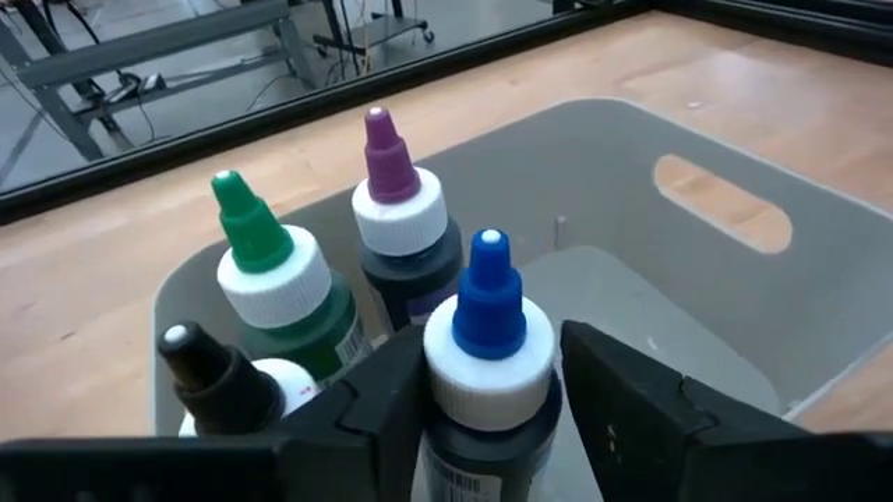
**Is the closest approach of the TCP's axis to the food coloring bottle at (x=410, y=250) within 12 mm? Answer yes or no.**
no

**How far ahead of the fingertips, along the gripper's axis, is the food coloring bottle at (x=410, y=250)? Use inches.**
1.2 in

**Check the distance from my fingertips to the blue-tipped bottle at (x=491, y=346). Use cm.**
2.5 cm

